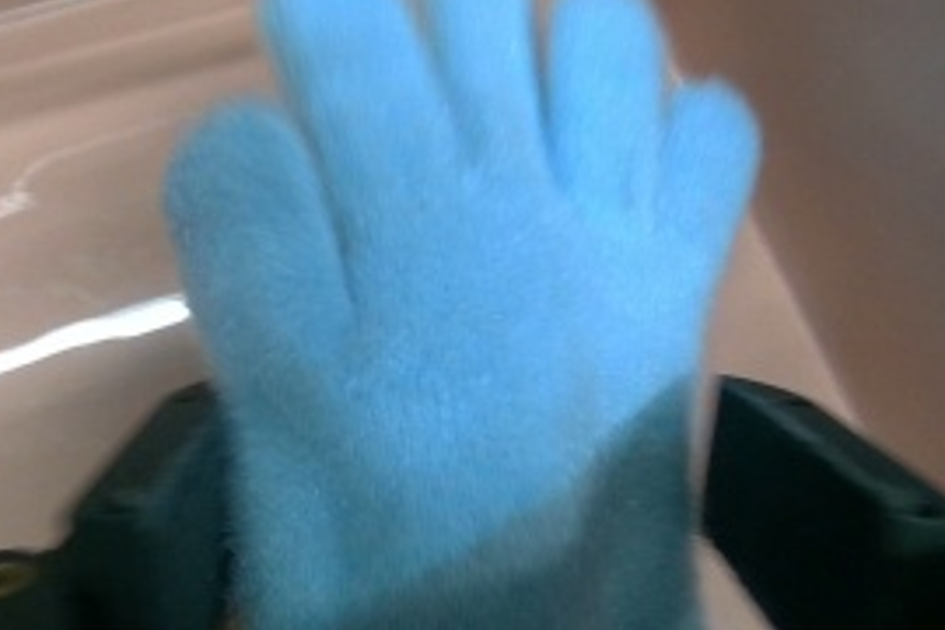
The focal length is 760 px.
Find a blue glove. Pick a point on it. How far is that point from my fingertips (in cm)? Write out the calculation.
Where the fingertips would meet: pixel (478, 432), depth ≈ 11.4 cm
Blue glove: pixel (456, 232), depth ≈ 9.5 cm
Forward = object depth − fingertip depth = 9.5 − 11.4 = -1.9 cm
Right of the fingertips ≈ -0.4 cm
Down from the fingertips ≈ -2.6 cm
Total distance = √(forward² + right² + down²) = √((-1.9)² + (-0.4)² + (-2.6)²) = 3.2 cm
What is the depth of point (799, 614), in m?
0.087
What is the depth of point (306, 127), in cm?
9.9
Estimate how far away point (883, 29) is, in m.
0.164
